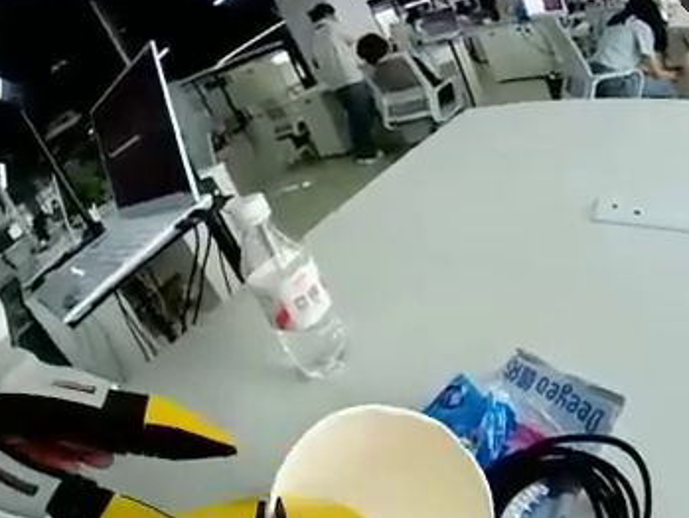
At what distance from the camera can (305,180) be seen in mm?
4034

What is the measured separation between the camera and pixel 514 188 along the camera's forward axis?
57.6 centimetres

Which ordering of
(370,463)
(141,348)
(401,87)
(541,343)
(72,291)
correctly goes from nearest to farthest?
1. (370,463)
2. (541,343)
3. (72,291)
4. (141,348)
5. (401,87)

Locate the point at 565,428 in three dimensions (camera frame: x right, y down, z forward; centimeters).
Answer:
(14.9, 10.0, 22.7)

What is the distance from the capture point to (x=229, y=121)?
5036 millimetres

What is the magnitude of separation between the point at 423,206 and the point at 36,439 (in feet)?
1.900

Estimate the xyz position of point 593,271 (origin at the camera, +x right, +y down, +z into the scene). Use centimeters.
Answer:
(24.9, 0.4, 36.1)

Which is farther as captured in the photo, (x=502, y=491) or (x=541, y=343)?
(x=541, y=343)

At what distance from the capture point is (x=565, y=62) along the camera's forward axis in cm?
189.5

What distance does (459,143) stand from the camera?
33.43 inches

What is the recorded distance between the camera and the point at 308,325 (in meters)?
0.345

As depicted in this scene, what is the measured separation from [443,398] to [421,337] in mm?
107

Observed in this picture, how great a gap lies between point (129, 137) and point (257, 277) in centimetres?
45.8

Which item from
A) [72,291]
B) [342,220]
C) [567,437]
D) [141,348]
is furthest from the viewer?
[141,348]

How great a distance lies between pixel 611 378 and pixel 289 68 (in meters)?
5.186

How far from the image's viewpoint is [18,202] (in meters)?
3.324

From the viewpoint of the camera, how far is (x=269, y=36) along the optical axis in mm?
4934

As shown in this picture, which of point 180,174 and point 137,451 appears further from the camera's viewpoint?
point 180,174

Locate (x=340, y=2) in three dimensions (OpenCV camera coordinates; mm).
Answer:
(117, -3230, 4568)

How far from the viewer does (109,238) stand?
655 mm

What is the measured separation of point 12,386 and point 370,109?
11.847ft

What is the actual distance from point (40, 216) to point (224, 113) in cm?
262.1

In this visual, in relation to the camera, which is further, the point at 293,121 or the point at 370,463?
the point at 293,121
